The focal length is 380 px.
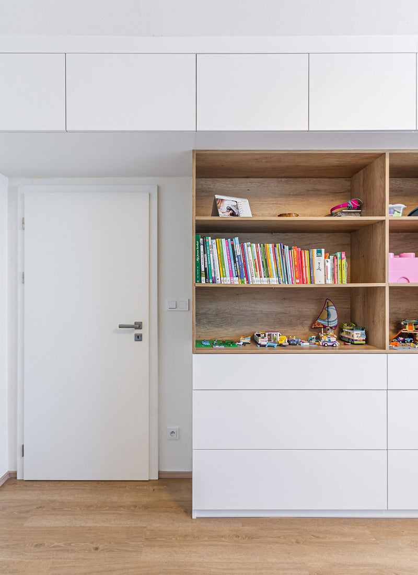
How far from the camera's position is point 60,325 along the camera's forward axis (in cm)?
252

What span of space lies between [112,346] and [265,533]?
1.41 metres

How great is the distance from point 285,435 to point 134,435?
1.05 metres

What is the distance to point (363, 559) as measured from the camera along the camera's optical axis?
177 cm

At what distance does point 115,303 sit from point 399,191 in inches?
79.4

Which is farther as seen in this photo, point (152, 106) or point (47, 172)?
point (47, 172)

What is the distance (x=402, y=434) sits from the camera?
2029 millimetres

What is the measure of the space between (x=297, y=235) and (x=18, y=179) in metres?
1.92

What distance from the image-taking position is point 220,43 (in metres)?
1.83

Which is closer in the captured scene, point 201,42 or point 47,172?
point 201,42

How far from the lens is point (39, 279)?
8.27 feet

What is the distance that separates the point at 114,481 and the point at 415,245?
252 cm

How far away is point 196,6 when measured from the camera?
164 centimetres

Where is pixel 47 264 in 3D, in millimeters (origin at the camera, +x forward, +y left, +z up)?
(2520, 1084, 152)

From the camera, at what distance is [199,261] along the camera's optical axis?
2.13 metres

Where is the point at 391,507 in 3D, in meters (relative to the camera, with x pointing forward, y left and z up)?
(2.03, -0.99, -1.19)

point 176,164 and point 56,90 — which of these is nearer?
point 56,90

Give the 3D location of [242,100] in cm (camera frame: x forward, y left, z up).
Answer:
(184, -17, 92)

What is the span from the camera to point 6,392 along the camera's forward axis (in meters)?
2.54

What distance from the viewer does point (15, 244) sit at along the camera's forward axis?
257cm

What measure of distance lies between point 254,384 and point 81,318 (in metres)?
1.24
